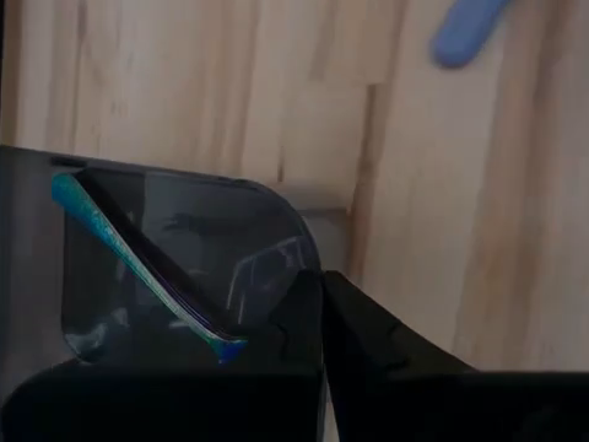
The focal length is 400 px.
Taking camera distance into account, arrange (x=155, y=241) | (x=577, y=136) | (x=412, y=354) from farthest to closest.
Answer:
(x=155, y=241)
(x=577, y=136)
(x=412, y=354)

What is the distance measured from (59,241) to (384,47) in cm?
21.0

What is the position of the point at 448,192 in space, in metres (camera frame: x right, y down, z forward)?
(0.067, -0.013, 0.175)

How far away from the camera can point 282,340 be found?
66 mm

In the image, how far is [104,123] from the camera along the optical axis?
232mm

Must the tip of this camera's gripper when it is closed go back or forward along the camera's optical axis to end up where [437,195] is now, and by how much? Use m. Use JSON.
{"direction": "forward", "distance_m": 0.067}

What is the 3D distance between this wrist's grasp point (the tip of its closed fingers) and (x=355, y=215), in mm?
84

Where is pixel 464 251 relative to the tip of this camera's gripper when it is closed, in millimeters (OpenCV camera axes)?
(65, -7, 64)

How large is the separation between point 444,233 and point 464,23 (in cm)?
8.8

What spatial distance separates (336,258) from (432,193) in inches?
2.09

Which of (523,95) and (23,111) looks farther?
(23,111)

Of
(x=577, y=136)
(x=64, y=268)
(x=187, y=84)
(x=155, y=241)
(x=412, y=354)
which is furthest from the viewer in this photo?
(x=64, y=268)

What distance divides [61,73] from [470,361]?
0.28 m

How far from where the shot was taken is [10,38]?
0.831 ft

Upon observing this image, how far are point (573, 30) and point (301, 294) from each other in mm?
158

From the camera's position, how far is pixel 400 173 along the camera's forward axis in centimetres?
18.1

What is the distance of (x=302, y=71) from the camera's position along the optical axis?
19.3 centimetres

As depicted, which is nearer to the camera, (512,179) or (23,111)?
(512,179)

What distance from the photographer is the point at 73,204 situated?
7.44 inches

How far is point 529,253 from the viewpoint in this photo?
166 mm

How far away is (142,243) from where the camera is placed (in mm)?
181

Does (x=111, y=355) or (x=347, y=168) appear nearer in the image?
(x=347, y=168)

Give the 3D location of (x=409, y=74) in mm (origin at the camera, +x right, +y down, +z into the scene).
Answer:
(51, -65, 177)

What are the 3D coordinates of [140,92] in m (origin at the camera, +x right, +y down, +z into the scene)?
(-0.087, -0.072, 0.223)

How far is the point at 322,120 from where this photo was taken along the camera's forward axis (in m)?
0.19

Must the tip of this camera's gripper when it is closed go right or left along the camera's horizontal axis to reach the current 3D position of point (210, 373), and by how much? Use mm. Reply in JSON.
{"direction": "left", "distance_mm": 16}

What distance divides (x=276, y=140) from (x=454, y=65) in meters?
0.09
